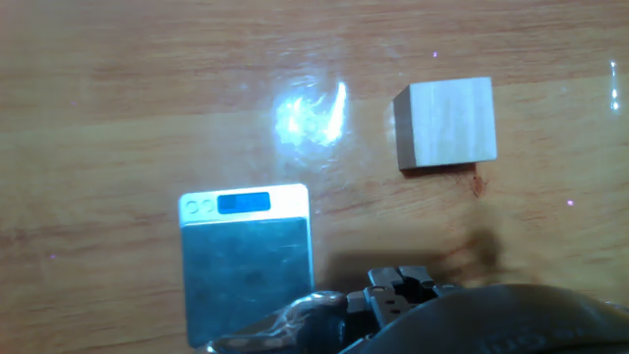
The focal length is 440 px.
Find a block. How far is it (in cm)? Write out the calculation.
Pixel: (444, 124)
Endpoints: (394, 128), (494, 119)
Apparent size = sqrt((494 - 394)**2 + (128 - 119)**2) = 100 px
Real size ~ 7.6 cm
Depth = focal length * real size / apparent size = 440 * 7.6 / 100 = 33.4 cm
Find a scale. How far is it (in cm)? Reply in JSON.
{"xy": [249, 261], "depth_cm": 35.2}
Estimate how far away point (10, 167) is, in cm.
36.2
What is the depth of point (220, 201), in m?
0.356
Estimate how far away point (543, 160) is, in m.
0.364
